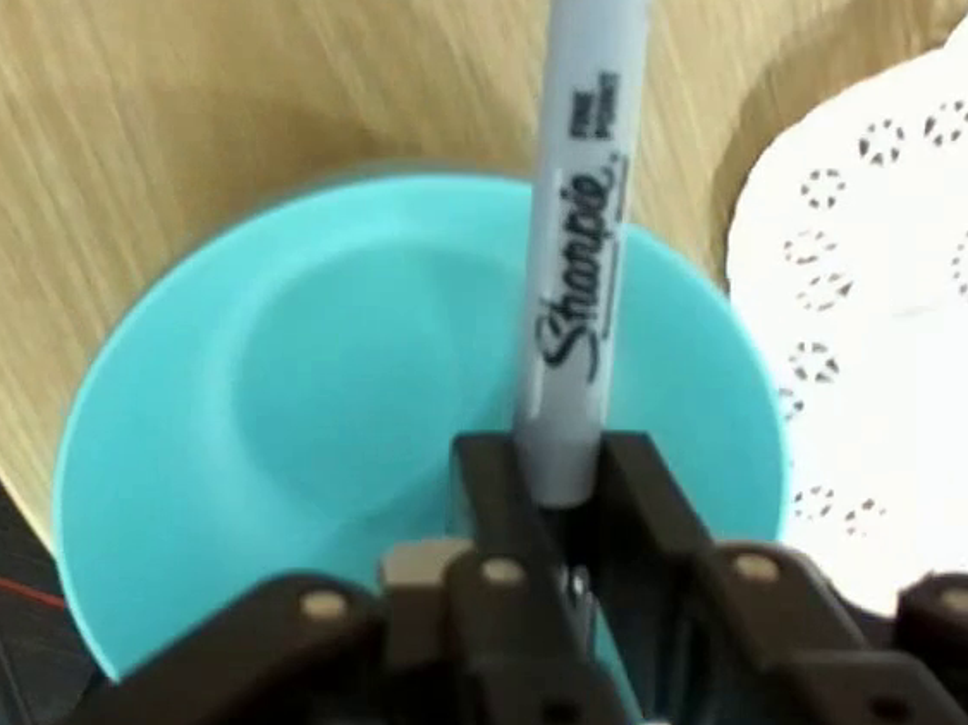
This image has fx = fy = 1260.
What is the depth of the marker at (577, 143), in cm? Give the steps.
Physical size ≈ 1.0 cm
Edge pixels: (541, 139), (633, 149)
Size in the image = sqrt((633 - 541)^2 + (149 - 139)^2) = 93 px
Depth = focal length * physical size / size in the image = 1260 * 1.0 / 93 = 13.5 cm
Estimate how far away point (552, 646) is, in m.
0.113
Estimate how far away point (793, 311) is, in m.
0.337
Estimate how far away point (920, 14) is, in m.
0.305
